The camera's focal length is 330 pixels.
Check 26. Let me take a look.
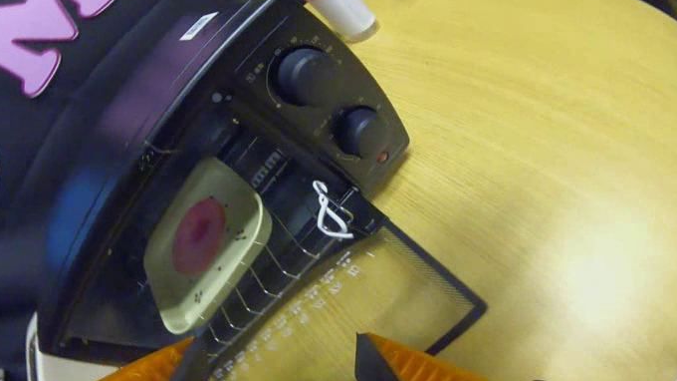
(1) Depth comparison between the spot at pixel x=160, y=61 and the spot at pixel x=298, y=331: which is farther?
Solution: The spot at pixel x=298, y=331.
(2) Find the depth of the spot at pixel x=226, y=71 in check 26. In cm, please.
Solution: 13.9 centimeters.
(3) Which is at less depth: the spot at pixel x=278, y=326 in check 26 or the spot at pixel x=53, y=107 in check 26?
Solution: The spot at pixel x=278, y=326 in check 26.
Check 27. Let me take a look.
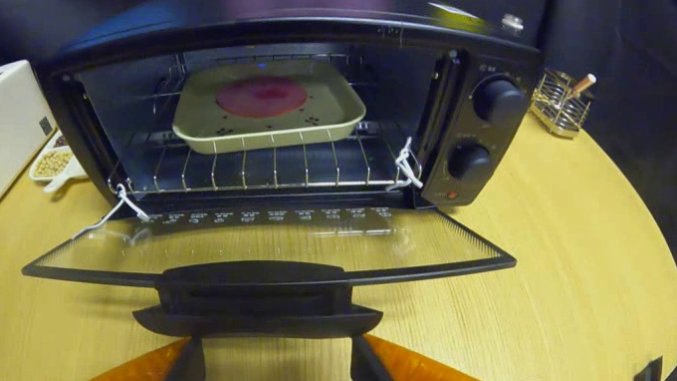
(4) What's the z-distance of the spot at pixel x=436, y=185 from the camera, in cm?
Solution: 25.8 centimeters.
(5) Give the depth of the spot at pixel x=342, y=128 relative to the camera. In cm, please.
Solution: 28.3 centimeters.
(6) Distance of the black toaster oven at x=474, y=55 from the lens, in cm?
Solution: 17.2 centimeters.
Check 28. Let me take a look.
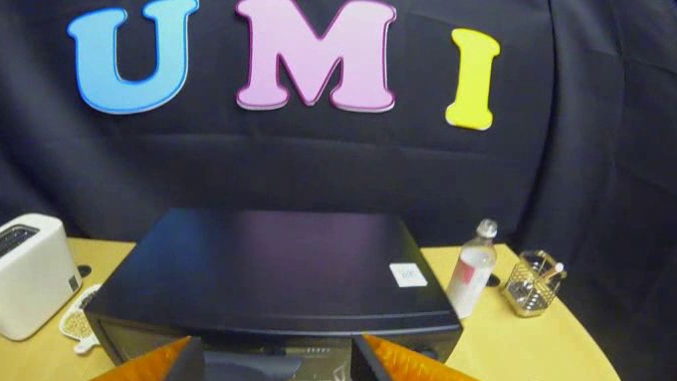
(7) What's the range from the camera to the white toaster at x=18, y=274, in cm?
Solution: 28.0 centimeters.
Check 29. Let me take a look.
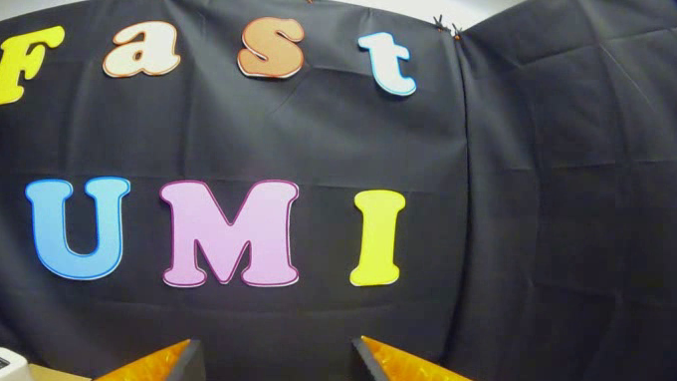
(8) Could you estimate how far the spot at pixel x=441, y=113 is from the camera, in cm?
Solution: 109.5 centimeters.
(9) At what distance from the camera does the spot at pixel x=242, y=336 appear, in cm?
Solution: 80.5 centimeters.
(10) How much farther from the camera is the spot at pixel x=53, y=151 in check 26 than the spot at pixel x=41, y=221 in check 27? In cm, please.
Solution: 25.0 centimeters.
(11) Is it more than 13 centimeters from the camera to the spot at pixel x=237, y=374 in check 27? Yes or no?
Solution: Yes.
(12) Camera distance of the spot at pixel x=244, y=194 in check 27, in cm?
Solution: 25.9 centimeters.
